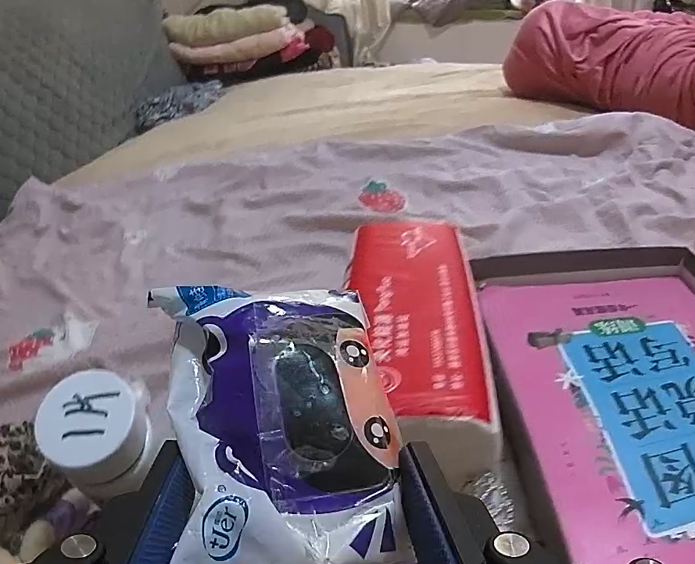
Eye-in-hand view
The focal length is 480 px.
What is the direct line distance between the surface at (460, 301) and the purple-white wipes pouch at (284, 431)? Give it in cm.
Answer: 14.8 cm
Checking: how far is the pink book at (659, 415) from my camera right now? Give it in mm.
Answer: 244 mm
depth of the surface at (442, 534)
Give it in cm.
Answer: 7.8 cm
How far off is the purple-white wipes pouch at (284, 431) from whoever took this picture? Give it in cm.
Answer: 10.8 cm
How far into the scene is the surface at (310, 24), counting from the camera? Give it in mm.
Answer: 2309 mm
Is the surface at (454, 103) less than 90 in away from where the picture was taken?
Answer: Yes
